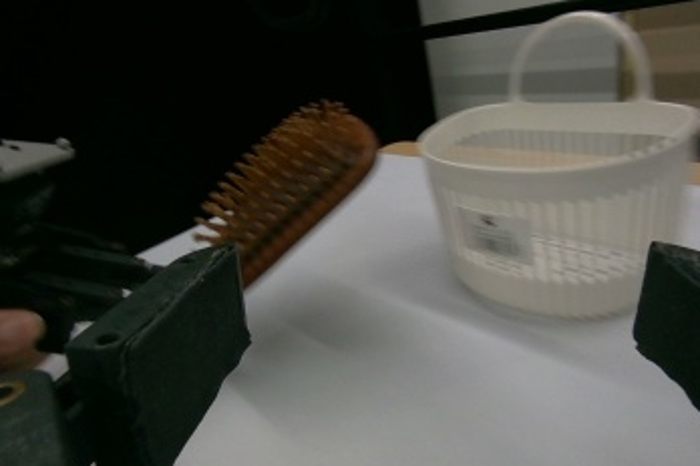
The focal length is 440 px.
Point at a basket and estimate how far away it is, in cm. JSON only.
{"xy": [564, 193], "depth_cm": 21.2}
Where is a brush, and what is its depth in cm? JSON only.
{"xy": [292, 181], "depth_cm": 23.6}
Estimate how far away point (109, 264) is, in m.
0.268
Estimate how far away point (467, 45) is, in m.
1.559
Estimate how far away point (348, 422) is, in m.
0.229
